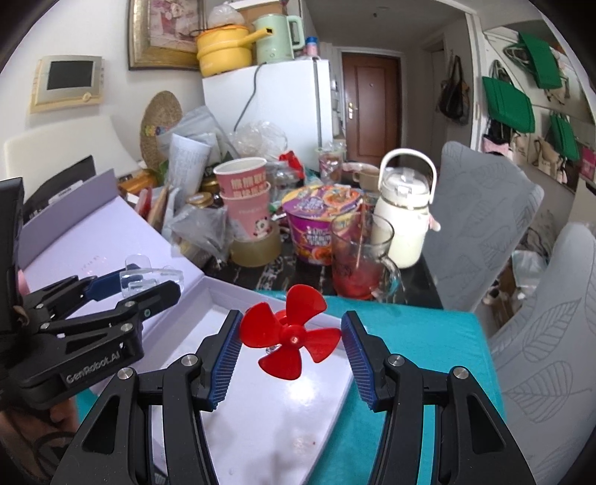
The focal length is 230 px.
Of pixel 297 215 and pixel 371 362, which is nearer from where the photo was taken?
pixel 371 362

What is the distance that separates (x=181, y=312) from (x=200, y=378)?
23.2 cm

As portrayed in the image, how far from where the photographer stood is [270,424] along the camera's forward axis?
18.7 cm

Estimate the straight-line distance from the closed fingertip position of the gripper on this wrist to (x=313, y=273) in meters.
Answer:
0.264

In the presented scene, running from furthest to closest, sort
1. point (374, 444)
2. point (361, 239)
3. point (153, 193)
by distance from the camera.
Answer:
point (153, 193)
point (361, 239)
point (374, 444)

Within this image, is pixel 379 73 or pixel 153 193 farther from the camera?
pixel 379 73

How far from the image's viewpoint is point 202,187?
18.02 inches

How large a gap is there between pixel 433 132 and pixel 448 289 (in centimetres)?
252.7

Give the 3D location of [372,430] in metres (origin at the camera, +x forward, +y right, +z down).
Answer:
(0.172, 0.081, 0.178)

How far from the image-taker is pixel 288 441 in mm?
171

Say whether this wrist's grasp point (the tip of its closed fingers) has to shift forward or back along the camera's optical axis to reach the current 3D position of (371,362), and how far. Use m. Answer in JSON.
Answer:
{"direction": "back", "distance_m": 0.056}

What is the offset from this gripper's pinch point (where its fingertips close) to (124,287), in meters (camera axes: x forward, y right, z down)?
(0.022, -0.140, -0.010)

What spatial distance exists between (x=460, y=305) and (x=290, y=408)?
48.6 centimetres

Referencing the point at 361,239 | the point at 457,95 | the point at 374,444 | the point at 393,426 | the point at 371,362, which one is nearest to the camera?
the point at 393,426

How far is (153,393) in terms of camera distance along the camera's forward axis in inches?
2.27

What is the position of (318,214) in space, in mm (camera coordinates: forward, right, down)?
(341, 39, -60)

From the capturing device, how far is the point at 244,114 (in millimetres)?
755

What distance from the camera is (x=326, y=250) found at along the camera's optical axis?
379 millimetres

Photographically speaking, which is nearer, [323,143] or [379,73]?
[323,143]

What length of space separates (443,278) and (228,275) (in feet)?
1.775

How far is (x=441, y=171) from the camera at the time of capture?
619mm

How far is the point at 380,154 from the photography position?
3316 mm

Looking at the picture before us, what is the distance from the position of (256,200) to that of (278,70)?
656mm

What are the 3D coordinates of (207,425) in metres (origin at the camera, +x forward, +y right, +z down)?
(0.184, -0.092, 0.183)

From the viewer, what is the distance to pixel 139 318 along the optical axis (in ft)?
0.363

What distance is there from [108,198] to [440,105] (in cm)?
224.9

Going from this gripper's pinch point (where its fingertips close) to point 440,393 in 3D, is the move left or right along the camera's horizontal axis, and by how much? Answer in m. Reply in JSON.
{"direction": "right", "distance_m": 0.050}
